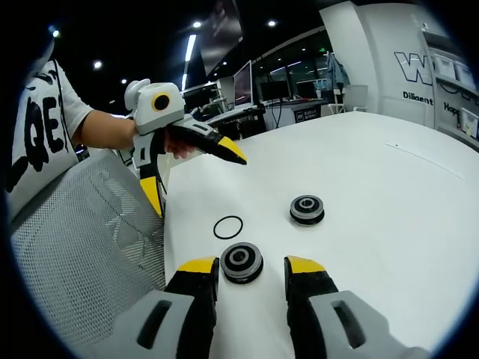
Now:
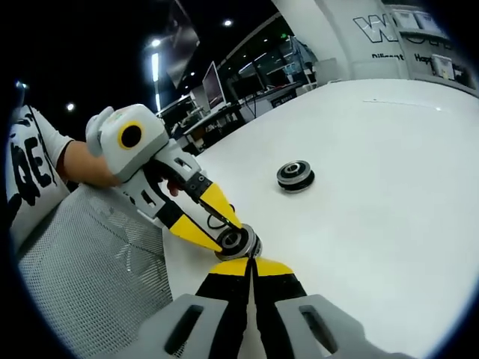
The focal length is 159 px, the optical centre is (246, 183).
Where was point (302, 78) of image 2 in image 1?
[330, 97]
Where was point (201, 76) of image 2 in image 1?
[234, 70]
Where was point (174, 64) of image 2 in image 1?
[210, 50]
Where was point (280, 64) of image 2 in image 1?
[312, 76]
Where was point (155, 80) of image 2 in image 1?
[186, 60]
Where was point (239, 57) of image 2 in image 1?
[274, 59]
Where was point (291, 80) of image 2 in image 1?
[319, 95]
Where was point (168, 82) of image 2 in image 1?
[199, 65]
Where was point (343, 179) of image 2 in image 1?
[348, 226]
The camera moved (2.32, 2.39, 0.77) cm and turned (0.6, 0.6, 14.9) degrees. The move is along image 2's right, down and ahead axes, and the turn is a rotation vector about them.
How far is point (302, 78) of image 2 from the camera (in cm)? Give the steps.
Same point in image 1: (330, 97)
Lens distortion: too large to triangulate
Estimated depth: about 196.8 cm
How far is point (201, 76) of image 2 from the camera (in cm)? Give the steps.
Same point in image 1: (234, 70)
Lens distortion: too large to triangulate
Estimated depth: about 384.9 cm
